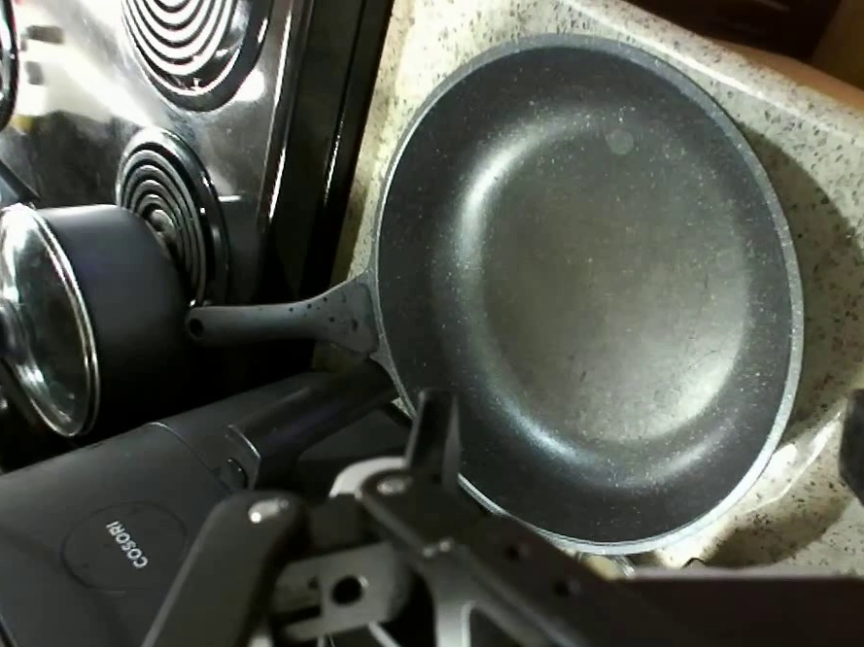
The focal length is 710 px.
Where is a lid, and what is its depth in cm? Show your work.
Pixel: (35, 292)
Opposite edges: (17, 205), (70, 435)
Apparent size = √((70 − 17)² + (435 − 205)²) = 236 px
True size ≈ 18.5 cm
Depth = focal length × true size / apparent size = 710 × 18.5 / 236 = 55.7 cm
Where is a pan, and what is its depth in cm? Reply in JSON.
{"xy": [575, 292], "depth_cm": 42.7}
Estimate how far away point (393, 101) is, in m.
0.49
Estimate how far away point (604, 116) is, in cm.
38.3
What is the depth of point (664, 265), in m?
0.39
